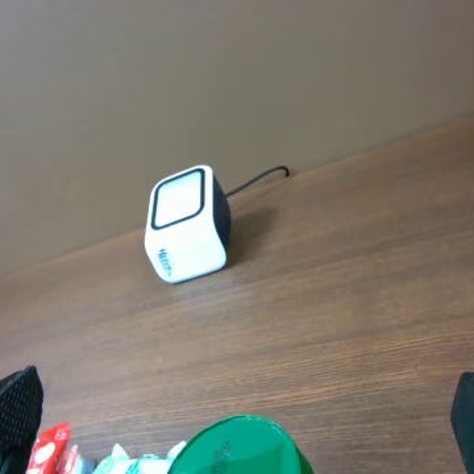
> In the image, which direction should the green lid seen at x=244, y=447 be nudged to increase its distance from the package seen at x=50, y=443, left or right?
Right.
> If I pad the canvas so the package seen at x=50, y=443 ends up centred, which side needs the extra padding, right or left?
Left.
> Suppose we store range-from-camera for the package seen at x=50, y=443 and the green lid seen at x=244, y=447. Which gets the minimum of the two ranges, the package seen at x=50, y=443 or the green lid seen at x=244, y=447?
The green lid.
